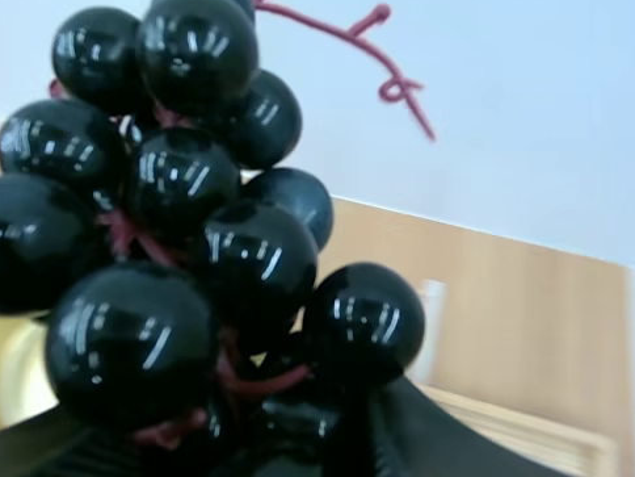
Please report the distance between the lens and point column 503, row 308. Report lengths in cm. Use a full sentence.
Looking through the camera, point column 503, row 308 is about 41 cm away.
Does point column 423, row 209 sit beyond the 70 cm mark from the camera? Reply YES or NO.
NO
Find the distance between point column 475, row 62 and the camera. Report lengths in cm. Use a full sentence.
Point column 475, row 62 is at a depth of 30 cm.
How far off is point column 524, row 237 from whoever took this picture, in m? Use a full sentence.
Point column 524, row 237 lies at roughly 0.42 m from the camera.
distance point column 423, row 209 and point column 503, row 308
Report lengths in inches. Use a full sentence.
The real-world distance between point column 423, row 209 and point column 503, row 308 is approximately 4 in.
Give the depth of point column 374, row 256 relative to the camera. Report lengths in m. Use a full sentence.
Point column 374, row 256 sits 0.44 m from the camera.
